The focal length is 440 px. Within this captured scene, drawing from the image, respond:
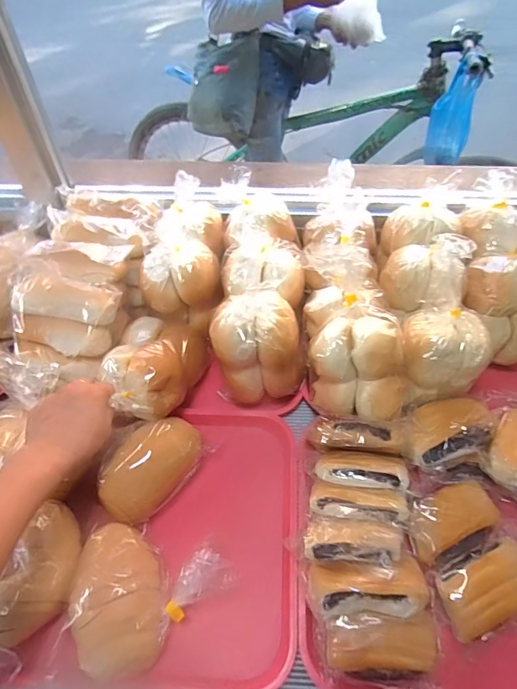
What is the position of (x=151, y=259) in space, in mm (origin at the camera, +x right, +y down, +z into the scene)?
(-143, -114, 581)

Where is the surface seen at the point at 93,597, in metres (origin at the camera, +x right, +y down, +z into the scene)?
(-0.160, 0.245, 0.423)

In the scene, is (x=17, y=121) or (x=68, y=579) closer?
(x=68, y=579)

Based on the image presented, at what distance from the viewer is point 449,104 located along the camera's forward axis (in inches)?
42.13

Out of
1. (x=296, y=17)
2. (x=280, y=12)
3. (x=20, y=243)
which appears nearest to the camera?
(x=20, y=243)

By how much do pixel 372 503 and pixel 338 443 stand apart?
0.241ft

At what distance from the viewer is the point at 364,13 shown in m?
1.195

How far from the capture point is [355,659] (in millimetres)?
425

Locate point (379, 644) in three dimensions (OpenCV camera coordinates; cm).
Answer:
(11.9, 29.4, 42.9)

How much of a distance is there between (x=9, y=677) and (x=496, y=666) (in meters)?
0.466

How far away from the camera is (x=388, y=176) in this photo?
0.834m

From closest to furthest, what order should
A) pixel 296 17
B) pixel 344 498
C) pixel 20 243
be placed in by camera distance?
pixel 344 498, pixel 20 243, pixel 296 17

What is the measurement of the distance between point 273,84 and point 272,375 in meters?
1.102

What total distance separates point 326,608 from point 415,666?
0.099m

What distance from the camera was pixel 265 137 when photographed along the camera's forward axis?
1401 mm

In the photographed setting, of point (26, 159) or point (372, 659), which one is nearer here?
point (372, 659)

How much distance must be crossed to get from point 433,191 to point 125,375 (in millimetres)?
485

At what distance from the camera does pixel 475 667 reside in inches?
16.77

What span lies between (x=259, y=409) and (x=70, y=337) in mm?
266

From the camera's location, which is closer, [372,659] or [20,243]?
[372,659]

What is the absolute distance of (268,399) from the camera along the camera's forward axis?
617 mm

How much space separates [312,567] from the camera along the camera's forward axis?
0.472 m

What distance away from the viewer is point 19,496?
0.371 metres
